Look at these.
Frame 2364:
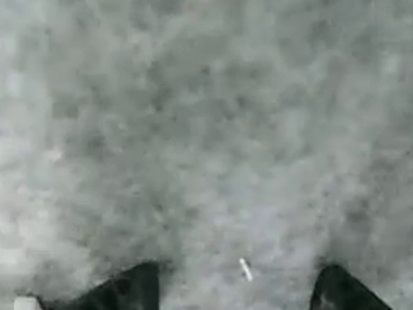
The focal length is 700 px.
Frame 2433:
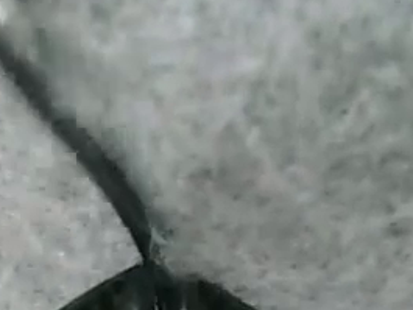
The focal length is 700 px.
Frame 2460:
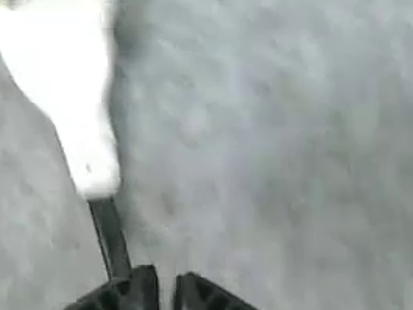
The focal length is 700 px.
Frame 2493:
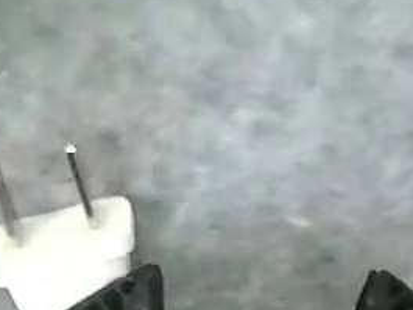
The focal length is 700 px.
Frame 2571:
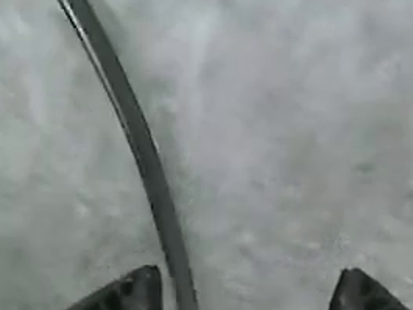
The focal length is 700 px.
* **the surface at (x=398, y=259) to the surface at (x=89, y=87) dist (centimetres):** 8.8
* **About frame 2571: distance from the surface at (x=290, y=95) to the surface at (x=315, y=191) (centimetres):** 2.5
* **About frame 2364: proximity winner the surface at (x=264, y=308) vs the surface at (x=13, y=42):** surface at (x=13, y=42)
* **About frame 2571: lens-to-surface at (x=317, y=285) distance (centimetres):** 17.8
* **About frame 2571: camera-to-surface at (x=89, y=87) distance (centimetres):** 15.7
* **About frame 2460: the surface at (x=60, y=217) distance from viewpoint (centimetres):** 15.5
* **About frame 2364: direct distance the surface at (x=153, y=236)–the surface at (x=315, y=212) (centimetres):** 2.7
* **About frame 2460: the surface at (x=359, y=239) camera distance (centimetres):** 15.5
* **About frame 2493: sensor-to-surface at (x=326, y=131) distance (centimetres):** 11.9
